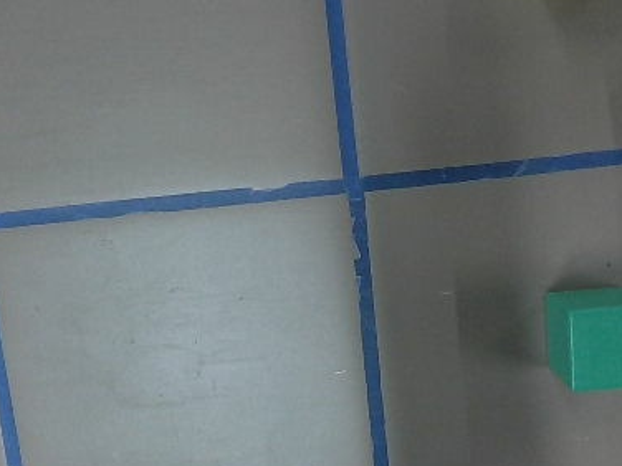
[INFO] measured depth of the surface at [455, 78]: 46.6 cm
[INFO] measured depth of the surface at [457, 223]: 47.9 cm
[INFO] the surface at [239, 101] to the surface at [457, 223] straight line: 15.5 cm
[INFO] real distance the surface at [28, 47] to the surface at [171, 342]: 20.3 cm
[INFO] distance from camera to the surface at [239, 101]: 47.1 cm
